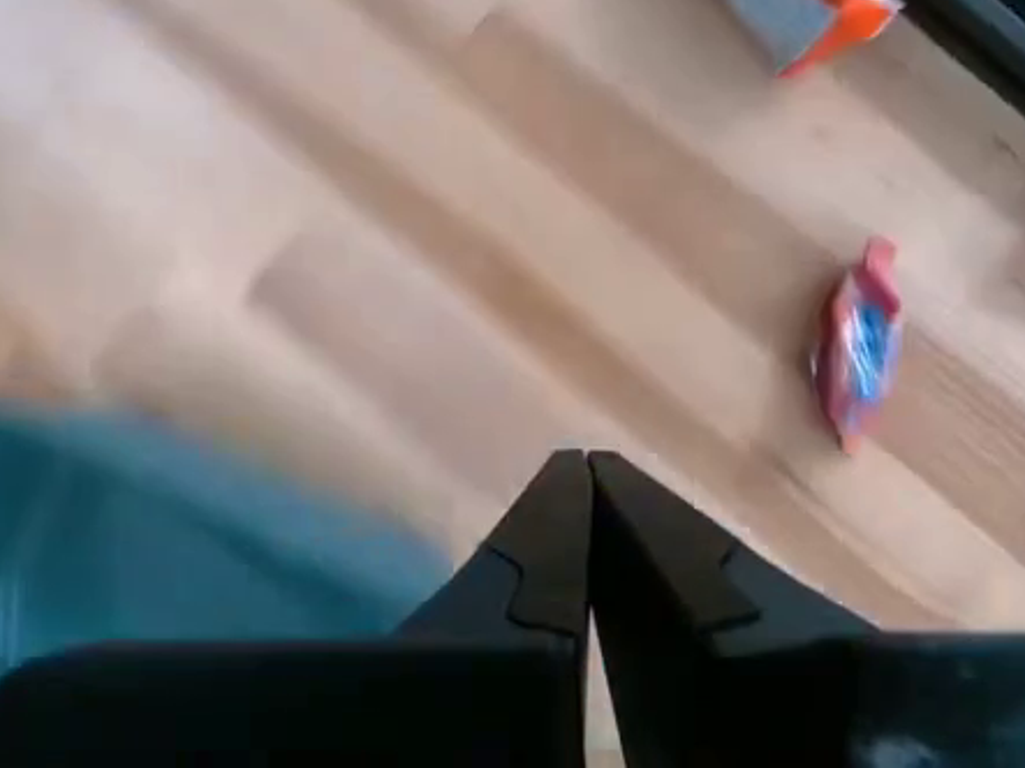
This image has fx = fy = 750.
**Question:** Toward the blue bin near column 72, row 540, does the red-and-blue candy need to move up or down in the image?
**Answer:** down

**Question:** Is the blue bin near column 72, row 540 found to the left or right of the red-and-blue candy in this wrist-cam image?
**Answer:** left

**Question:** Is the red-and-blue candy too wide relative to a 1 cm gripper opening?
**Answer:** Yes

